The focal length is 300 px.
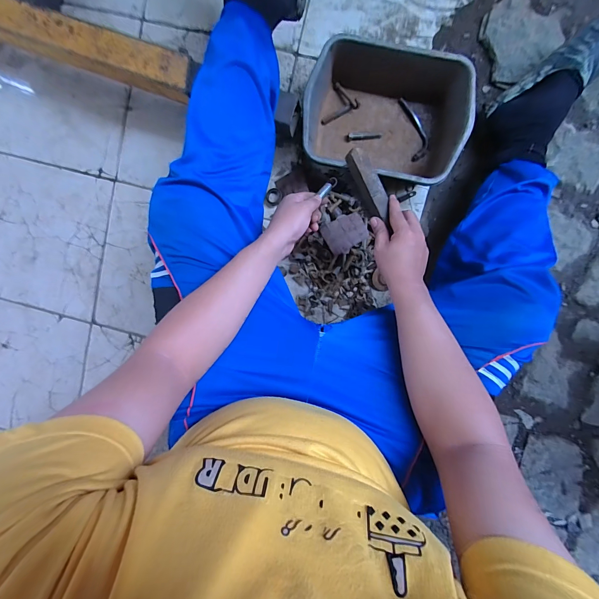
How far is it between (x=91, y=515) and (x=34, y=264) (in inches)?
36.51

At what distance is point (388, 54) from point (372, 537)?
0.847 m

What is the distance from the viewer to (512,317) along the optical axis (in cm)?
47.7

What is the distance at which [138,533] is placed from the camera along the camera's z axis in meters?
0.190

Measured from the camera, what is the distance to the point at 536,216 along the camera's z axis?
22.34 inches

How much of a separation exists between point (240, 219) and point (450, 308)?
389 millimetres

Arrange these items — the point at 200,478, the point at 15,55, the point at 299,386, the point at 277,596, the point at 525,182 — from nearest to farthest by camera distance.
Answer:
the point at 277,596, the point at 200,478, the point at 299,386, the point at 525,182, the point at 15,55

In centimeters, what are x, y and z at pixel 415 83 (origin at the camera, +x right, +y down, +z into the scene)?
(26.4, -49.2, 69.1)

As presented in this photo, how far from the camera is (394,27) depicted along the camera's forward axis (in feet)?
2.326

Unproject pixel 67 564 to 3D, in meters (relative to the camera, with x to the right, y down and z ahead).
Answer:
(-0.126, 0.144, 0.165)

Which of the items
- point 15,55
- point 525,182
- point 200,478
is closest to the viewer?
point 200,478

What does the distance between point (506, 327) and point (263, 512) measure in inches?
17.37

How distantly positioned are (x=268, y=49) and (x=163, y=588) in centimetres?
73.5

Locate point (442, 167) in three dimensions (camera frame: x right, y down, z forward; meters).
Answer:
(0.308, -0.284, 0.657)

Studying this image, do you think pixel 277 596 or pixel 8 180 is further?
pixel 8 180

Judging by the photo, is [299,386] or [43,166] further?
[43,166]

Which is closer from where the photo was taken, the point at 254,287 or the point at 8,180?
the point at 254,287

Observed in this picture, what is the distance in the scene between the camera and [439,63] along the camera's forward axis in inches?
25.49

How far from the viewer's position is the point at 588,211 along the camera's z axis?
2.341ft

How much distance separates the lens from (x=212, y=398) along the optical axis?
1.519ft

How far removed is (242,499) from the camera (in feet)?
0.800

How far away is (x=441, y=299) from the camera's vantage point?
1.721 feet

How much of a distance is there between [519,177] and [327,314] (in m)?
0.497
